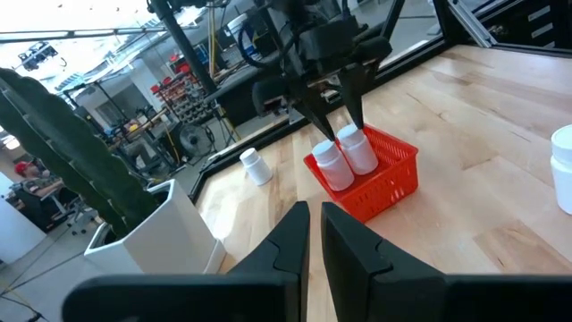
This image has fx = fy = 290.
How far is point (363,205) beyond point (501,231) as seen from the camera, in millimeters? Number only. 80
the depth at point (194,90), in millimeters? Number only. 3691
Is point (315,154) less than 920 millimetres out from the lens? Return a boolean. True
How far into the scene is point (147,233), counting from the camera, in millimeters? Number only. 356
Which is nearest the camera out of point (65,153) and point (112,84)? point (65,153)
